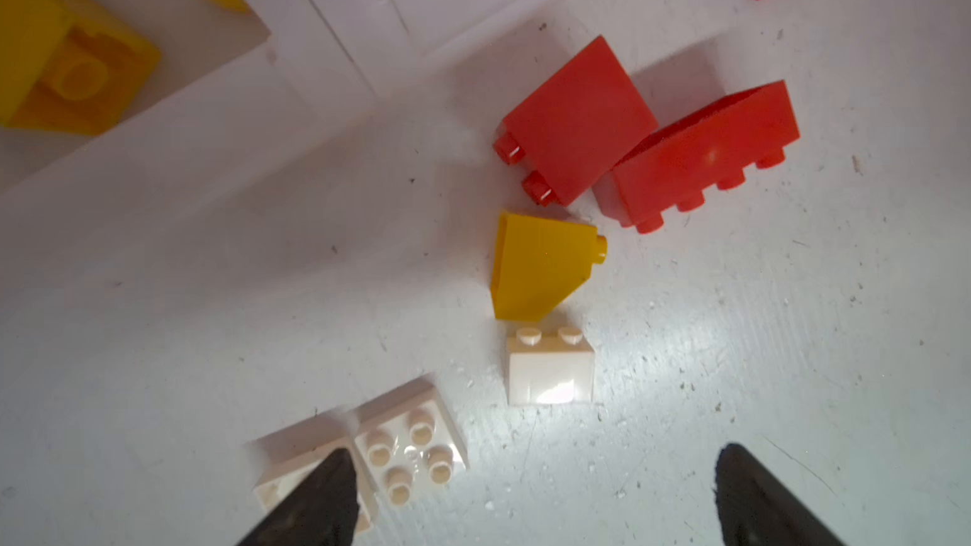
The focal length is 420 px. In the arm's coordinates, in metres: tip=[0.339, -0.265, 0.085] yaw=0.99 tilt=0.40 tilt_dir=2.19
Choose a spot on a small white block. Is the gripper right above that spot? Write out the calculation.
Small white block: at (550, 364)
Where the gripper would land: (499, 360)
Error right in the picture ≈ 0.017 m
Error up in the picture ≈ 0.001 m
Picture right, in the arm's axes = (cos(yaw), sin(yaw)) = (cos(0.99), sin(0.99)) = (0.549, 0.836)
Picture up, in the arm's axes = (-sin(yaw), cos(yaw)) = (-0.836, 0.549)
Move = error right × picture right + error up × picture up = 0.017 × (0.549, 0.836) + 0.001 × (-0.836, 0.549) = (0.008, 0.015) m
New position = tip + move = (0.339, -0.265) + (0.008, 0.015) = (0.347, -0.250) m
Distance to move = √(0.008² + 0.015²) = 0.017 m
Lined up (within 0.02 m)? 0.017 < 0.02, so yes
